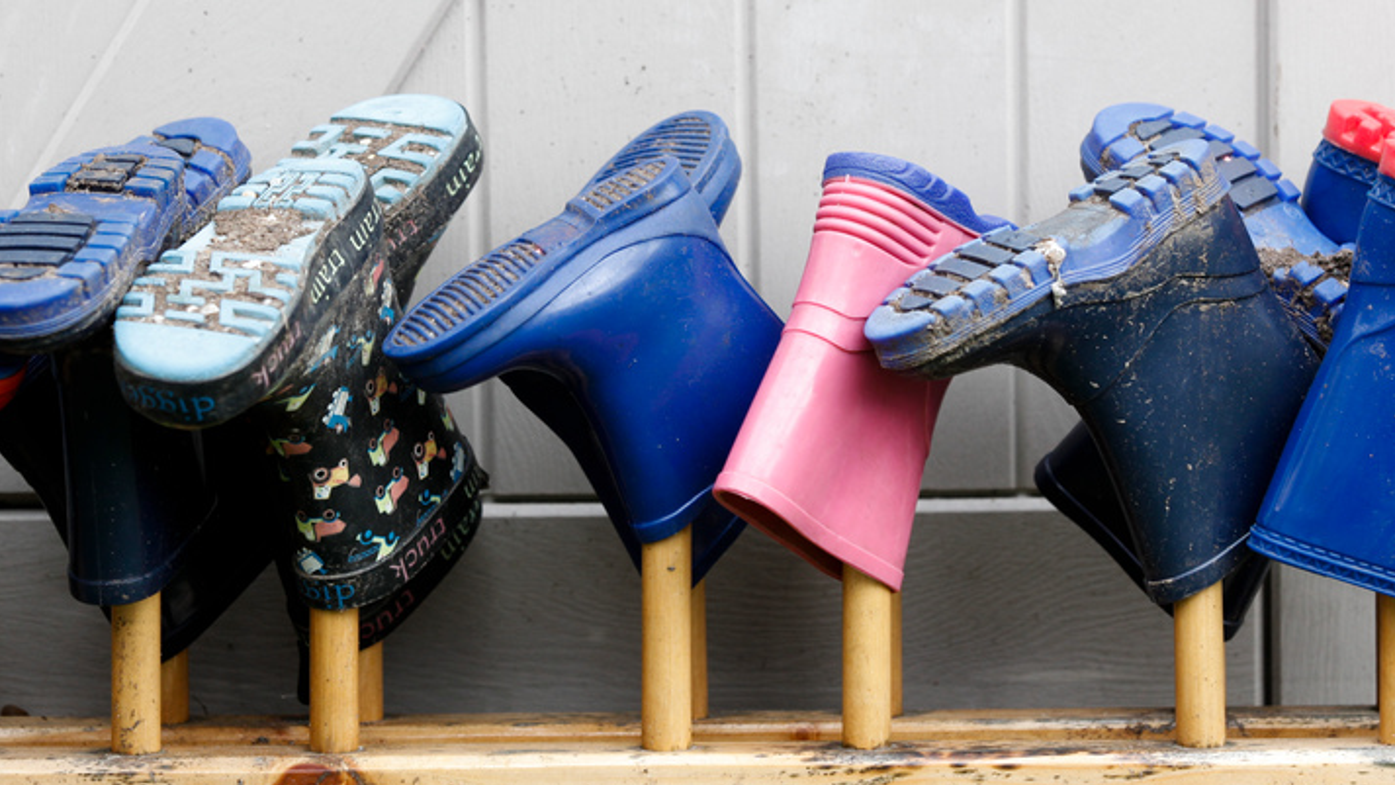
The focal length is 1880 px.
Q1. The pink boot at pixel (834,380) — how wide is it in reality?
A1. 2.9 inches

Q2. What length does the pink boot at pixel (834,380) have?
A2. 7.0 inches

Q3. Hey, how wide's the wooden dowel peg at pixel (670,643)?
A3. 0.9 inches

Q4. What's the distance from my viewpoint to the rubber boot at pixel (327,351)?
A4. 30.7 inches

Q5. Let me know the length of the boot sole at pixel (1041,263).
A5. 6.1 inches

